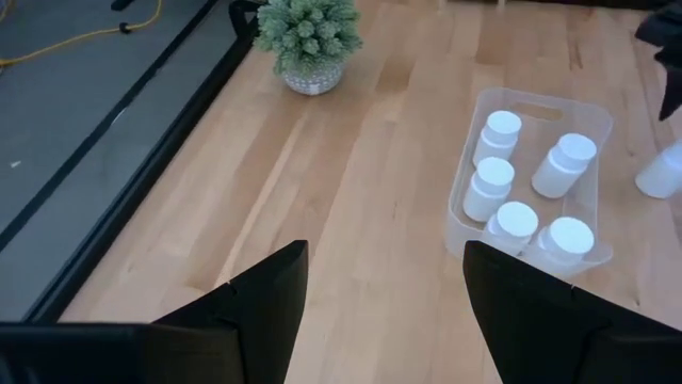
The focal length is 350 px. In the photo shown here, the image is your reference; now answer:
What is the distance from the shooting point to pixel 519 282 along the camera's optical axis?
0.244ft

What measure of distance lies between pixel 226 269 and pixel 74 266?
17.9 cm

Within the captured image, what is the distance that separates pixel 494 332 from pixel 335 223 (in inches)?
13.26

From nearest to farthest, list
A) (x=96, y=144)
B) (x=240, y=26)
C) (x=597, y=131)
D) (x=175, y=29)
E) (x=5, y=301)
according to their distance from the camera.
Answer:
(x=597, y=131)
(x=240, y=26)
(x=5, y=301)
(x=96, y=144)
(x=175, y=29)

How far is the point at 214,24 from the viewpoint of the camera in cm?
248.8

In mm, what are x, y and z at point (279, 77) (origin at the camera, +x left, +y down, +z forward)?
(109, -199, 582)

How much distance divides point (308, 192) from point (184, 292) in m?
0.18

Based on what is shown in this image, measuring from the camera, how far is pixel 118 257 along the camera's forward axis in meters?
0.41

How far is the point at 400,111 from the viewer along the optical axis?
0.52 meters

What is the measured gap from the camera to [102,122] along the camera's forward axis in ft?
6.36

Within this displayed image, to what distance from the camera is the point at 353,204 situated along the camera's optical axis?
43.2cm

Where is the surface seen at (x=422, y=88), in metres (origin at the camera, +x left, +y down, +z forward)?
(-0.125, -0.169, 0.544)

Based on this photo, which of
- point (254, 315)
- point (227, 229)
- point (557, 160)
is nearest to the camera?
point (254, 315)

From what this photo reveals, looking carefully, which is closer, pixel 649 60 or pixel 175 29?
pixel 649 60

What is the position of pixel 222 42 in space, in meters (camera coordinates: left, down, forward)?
(0.835, -1.047, 2.346)

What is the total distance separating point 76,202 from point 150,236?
1598 millimetres

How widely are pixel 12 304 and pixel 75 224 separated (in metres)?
0.37

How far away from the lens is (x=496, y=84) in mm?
538

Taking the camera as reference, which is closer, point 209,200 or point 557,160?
point 557,160

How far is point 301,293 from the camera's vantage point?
3.79 inches

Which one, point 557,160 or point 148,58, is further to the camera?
point 148,58

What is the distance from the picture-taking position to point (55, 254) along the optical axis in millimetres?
1474

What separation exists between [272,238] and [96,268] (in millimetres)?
212
